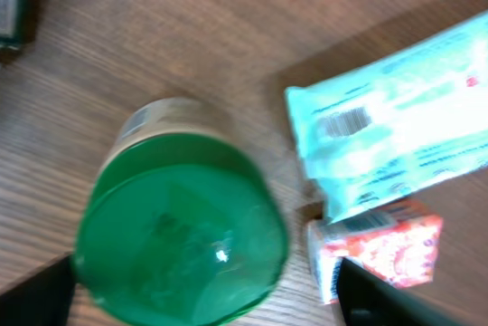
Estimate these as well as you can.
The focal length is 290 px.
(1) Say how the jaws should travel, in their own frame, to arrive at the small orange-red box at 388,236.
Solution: right: 4.2 inches, then down: 1.6 inches, then forward: 2.7 inches
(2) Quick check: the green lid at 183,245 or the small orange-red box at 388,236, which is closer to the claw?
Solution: green lid
